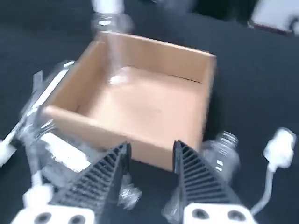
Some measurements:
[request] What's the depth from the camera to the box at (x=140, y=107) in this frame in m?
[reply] About 0.277 meters.
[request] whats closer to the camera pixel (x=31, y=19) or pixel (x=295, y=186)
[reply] Pixel (x=295, y=186).
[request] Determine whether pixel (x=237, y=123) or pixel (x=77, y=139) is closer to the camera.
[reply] Pixel (x=77, y=139).
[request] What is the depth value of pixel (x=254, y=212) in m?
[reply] About 0.214 meters.
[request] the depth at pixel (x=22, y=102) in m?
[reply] About 0.272 meters.
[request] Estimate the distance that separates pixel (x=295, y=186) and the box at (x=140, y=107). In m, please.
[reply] About 0.197 meters.
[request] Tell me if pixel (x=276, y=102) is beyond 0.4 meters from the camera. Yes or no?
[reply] No.
